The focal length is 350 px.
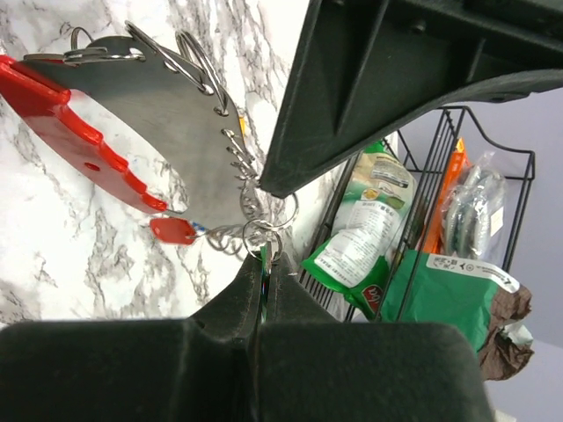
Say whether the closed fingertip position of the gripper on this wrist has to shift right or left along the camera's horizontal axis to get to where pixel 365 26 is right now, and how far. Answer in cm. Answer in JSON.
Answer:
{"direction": "right", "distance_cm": 3.4}

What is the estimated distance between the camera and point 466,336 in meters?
0.37

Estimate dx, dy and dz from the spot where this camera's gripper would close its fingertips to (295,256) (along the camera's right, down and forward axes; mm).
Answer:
(23, 45, 369)

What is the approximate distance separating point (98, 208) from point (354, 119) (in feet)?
0.86

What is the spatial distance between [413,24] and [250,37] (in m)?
0.33

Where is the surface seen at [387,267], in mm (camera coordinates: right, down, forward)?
(146, 77, 486)

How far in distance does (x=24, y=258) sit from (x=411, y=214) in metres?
0.43

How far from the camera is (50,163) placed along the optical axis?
276 millimetres

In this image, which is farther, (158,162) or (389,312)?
(389,312)

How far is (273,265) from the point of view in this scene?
0.408ft

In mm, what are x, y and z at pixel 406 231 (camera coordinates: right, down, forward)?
(170, 26, 476)

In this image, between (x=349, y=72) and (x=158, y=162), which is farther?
(x=158, y=162)

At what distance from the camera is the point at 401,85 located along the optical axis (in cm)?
12.8

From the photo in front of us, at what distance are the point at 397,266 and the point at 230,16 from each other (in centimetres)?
36.9

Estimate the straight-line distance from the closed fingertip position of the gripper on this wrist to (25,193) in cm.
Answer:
23.1

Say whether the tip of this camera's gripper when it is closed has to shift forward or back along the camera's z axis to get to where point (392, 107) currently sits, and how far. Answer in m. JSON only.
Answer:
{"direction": "back", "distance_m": 0.018}

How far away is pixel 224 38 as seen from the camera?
0.38m

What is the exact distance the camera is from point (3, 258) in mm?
262

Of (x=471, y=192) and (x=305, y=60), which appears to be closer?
(x=305, y=60)

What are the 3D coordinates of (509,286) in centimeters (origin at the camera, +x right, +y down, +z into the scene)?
(25.0, 8.1, 37.8)

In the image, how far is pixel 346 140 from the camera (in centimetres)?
13.4

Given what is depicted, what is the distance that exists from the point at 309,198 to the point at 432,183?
0.631 ft

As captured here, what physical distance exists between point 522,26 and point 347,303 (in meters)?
0.57

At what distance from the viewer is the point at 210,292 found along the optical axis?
411 mm

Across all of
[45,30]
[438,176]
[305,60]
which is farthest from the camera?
[438,176]

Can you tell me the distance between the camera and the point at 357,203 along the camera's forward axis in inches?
20.61

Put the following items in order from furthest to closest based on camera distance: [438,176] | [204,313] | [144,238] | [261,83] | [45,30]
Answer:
[438,176], [261,83], [144,238], [45,30], [204,313]
